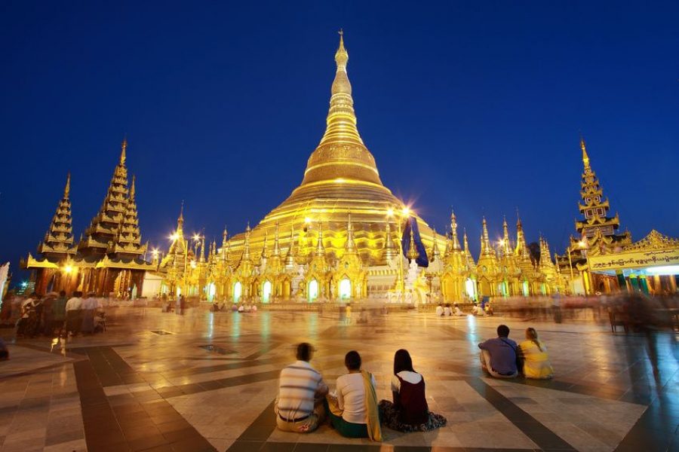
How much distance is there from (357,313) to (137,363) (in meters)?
15.2

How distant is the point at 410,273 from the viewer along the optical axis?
27.2 m

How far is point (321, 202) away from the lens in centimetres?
3931

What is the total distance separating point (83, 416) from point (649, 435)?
6.12 m

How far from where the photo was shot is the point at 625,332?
11.3 meters

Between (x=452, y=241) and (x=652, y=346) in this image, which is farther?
(x=452, y=241)

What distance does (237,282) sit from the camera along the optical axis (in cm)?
3194

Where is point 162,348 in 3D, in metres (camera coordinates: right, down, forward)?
(-4.44, 3.08, 9.12)

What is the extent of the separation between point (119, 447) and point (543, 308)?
2206cm

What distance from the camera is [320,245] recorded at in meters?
29.8

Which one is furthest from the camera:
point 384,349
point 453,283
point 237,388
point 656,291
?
point 656,291

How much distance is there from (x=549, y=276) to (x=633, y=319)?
91.8 feet

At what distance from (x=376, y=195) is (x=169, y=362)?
3642 centimetres

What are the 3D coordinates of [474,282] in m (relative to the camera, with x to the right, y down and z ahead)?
(10.09, 4.21, 27.20)

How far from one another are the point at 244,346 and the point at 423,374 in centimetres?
491

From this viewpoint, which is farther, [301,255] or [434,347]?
[301,255]

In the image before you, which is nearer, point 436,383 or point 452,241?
point 436,383

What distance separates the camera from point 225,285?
32.5 meters

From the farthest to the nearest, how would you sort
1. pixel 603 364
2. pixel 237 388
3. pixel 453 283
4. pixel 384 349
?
pixel 453 283, pixel 384 349, pixel 603 364, pixel 237 388

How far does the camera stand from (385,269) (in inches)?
1136

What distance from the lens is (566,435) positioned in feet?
12.0

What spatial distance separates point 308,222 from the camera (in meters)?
35.9

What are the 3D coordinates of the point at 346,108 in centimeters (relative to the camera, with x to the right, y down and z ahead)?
(96, -1578, 4884)
